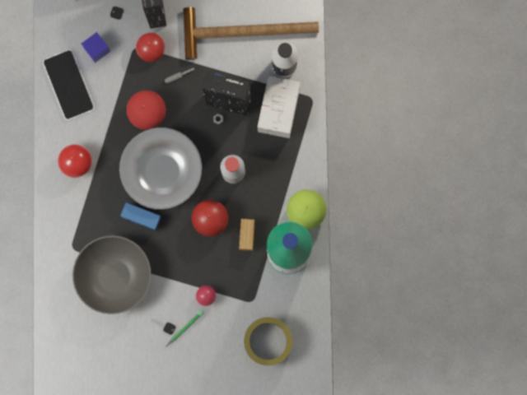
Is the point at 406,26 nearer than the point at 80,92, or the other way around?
the point at 80,92

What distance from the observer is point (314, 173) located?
2981 millimetres

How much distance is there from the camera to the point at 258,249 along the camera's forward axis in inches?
116.62

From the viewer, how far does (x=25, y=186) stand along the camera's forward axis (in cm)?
393.3

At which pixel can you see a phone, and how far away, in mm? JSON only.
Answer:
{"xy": [68, 85], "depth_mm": 2999}

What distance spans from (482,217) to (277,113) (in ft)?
3.81

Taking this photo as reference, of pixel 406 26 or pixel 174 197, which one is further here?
pixel 406 26

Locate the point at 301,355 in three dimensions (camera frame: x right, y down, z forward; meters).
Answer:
(0.080, 0.331, 2.935)

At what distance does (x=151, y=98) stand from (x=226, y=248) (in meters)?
0.35

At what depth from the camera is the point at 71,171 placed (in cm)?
292.8

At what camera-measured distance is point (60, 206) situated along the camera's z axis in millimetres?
2976

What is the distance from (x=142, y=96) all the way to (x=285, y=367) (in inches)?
25.11

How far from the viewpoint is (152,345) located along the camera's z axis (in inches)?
115.75

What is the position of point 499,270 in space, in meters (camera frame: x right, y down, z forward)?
(0.653, 0.202, 3.895)

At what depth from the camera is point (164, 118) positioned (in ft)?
9.83

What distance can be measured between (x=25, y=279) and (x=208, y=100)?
3.883 feet

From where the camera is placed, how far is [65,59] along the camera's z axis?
9.862 ft
